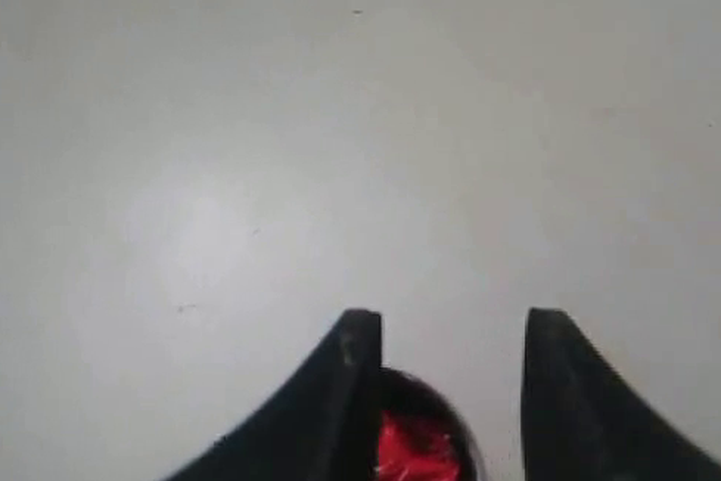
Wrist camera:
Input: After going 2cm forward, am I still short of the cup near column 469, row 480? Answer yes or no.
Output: Yes.
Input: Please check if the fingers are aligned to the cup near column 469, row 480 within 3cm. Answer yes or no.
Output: No.
